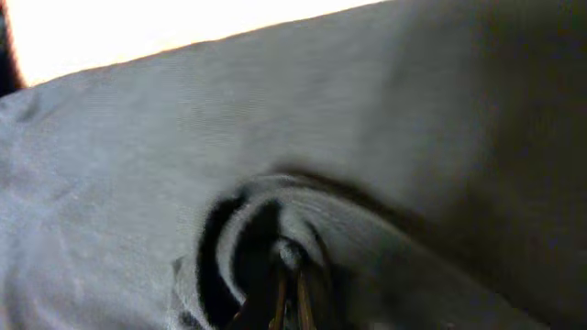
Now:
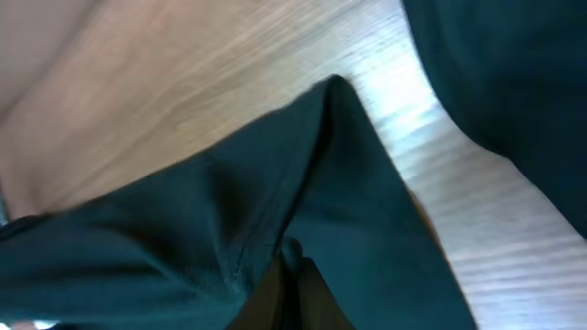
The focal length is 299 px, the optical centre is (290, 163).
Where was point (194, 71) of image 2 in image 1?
out of view
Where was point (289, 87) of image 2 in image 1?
out of view
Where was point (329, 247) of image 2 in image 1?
out of view
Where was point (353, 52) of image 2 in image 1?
out of view
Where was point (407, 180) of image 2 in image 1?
out of view
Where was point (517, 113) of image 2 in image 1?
out of view
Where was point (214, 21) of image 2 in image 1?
out of view
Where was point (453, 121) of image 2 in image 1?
out of view
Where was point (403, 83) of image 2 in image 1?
out of view
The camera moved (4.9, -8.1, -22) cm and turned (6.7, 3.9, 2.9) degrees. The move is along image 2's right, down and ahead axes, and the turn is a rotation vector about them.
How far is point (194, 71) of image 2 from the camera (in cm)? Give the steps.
Same point in image 1: out of view, so can't triangulate
Depth ≈ 29.8 cm
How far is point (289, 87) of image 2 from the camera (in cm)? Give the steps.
Same point in image 1: out of view, so can't triangulate
Depth ≈ 25.8 cm
